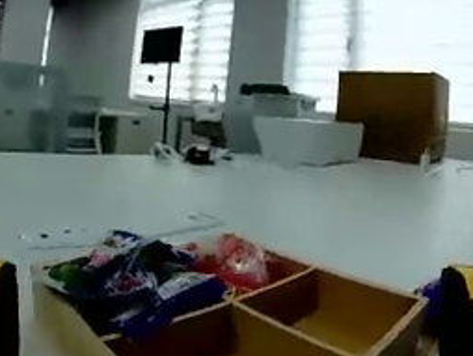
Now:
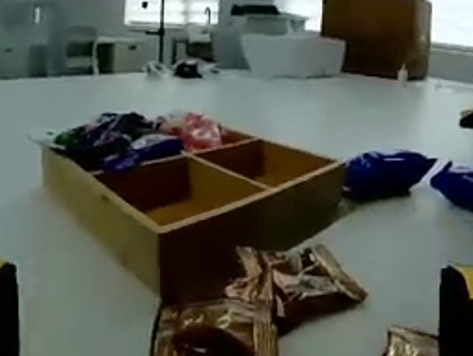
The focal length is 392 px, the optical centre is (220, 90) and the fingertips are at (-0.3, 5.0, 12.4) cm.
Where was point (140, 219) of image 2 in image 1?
out of view
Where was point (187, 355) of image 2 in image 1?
out of view
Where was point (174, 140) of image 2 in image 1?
[212, 281]
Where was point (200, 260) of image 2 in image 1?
out of view
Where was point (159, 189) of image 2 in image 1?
[194, 348]
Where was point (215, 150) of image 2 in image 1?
[263, 290]
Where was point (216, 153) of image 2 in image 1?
[265, 295]
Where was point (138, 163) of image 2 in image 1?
[167, 319]
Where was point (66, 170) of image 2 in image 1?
[67, 322]
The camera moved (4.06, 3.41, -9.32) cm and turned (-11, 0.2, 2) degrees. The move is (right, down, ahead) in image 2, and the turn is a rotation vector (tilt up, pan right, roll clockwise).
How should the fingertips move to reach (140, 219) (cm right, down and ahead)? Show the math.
In image 1: out of view, so can't triangulate
Estimated depth ~ 22.1 cm
Right of the camera ~ -4.7 cm
Down from the camera ~ 7.7 cm
From the fingertips = (right, down, depth) - fingertips = (-4.7, 7.7, 22.1) - (-0.3, 5.0, 12.4) = (-4.4, 2.7, 9.7) cm
Between the fingers? no
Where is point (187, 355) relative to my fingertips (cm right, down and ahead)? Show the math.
In image 1: out of view, so can't triangulate
Estimated depth ~ 15.6 cm
Right of the camera ~ -1.6 cm
Down from the camera ~ 12.7 cm
From the fingertips = (right, down, depth) - fingertips = (-1.6, 12.7, 15.6) - (-0.3, 5.0, 12.4) = (-1.3, 7.7, 3.2) cm
Between the fingers? no
